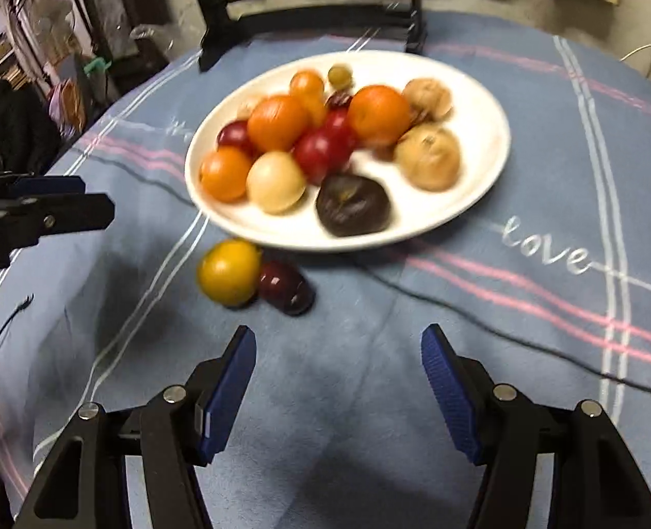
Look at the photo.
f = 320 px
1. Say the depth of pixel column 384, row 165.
22.2 centimetres
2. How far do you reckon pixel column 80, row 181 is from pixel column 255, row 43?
42.6 centimetres
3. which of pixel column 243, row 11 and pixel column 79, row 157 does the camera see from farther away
pixel column 243, row 11
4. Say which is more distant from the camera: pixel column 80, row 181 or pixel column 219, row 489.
pixel column 80, row 181
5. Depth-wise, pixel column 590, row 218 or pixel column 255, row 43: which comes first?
pixel column 590, row 218
